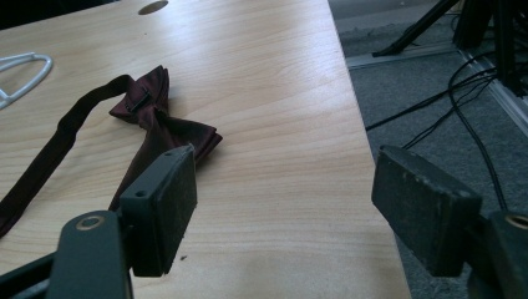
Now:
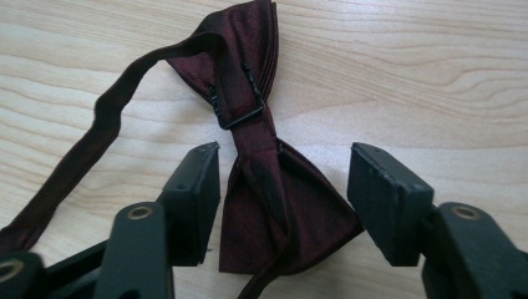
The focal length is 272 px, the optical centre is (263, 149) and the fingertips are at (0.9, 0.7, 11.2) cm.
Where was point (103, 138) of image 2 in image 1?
[63, 146]
